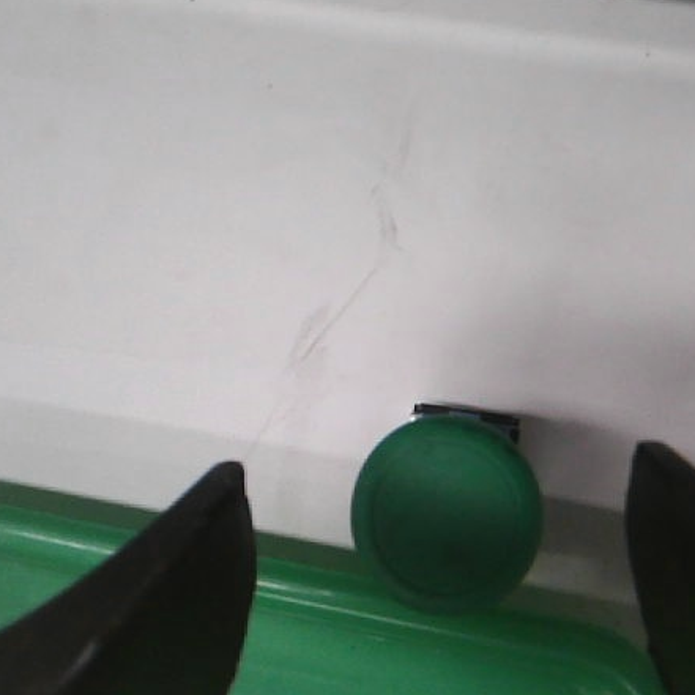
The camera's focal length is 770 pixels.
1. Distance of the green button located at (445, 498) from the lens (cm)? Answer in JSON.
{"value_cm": 15.5}
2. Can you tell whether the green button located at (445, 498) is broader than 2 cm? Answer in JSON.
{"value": true}
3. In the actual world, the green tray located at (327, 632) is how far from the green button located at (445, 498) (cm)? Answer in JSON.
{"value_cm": 9.6}
